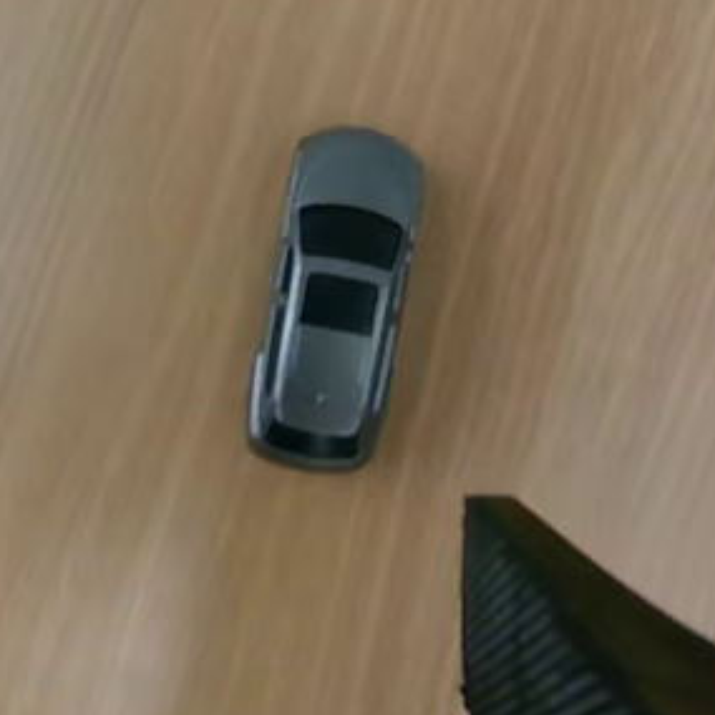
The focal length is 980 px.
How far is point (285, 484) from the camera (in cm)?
20.0
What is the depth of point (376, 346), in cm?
18.2
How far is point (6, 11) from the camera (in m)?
0.209
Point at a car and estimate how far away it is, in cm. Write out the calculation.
Pixel: (336, 295)
Edge pixels: (305, 469), (365, 129)
Span in the image = sqrt((365 - 305)^2 + (469 - 129)^2) = 345 px
True span: about 6.6 cm
Depth = focal length * true span / span in the image = 980 * 6.6 / 345 = 18.7 cm
